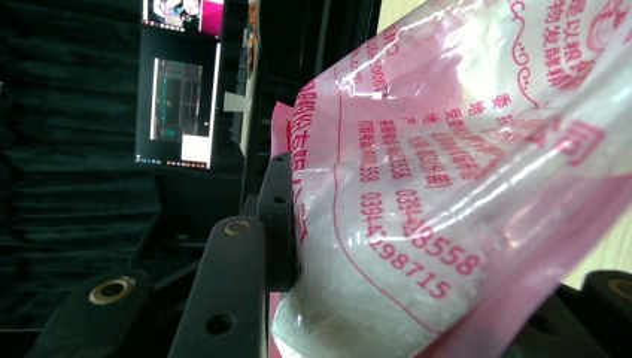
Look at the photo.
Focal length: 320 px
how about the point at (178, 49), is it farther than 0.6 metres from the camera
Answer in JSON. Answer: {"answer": true}
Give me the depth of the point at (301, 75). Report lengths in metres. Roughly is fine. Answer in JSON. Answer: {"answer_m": 1.15}
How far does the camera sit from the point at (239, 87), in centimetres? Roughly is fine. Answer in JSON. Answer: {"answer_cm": 146}
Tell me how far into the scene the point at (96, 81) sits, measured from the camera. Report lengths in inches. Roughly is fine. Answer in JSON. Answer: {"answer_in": 63}
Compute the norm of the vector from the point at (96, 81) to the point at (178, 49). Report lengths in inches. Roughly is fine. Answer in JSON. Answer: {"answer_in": 20}
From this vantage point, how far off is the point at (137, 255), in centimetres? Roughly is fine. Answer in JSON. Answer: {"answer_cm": 134}
